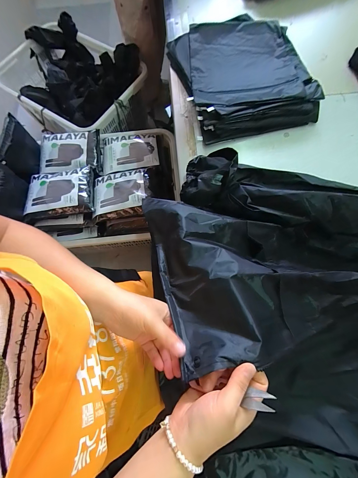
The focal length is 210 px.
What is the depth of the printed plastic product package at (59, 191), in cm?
91.3
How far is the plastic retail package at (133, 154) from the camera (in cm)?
101.6
